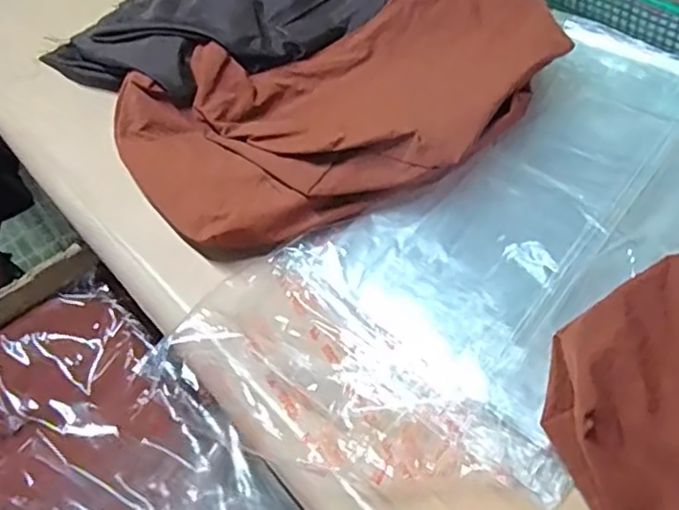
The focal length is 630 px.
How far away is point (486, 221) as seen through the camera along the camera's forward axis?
0.53 metres

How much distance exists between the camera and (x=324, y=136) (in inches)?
21.48

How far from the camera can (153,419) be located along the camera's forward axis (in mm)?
692

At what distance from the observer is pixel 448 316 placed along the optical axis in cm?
48.5

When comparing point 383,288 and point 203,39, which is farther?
point 203,39

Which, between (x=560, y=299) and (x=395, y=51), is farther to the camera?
(x=395, y=51)

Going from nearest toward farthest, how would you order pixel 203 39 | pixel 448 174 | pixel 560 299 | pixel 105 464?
pixel 560 299 → pixel 448 174 → pixel 203 39 → pixel 105 464

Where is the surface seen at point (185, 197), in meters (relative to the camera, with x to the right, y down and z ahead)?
(-0.133, -0.051, 0.544)

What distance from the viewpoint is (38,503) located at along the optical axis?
674 mm

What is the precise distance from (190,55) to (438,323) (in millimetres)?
358

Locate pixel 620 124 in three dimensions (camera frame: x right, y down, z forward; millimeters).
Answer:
(273, -127, 589)

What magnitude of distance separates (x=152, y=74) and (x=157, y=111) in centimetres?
4.4

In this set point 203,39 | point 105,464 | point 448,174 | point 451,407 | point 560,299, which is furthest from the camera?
point 105,464

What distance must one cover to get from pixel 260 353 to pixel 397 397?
0.10m

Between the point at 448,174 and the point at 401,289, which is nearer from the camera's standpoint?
the point at 401,289

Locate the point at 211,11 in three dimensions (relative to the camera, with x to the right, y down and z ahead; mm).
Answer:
(-133, -252, 626)

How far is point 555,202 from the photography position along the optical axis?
0.54 m

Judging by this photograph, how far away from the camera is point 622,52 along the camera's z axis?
0.66m

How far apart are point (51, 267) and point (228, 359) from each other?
366 mm

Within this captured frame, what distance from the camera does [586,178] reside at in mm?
553

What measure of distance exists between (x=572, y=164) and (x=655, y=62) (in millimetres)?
198

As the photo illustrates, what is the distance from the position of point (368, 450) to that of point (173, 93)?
0.38m

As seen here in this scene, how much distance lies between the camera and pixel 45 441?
0.70m
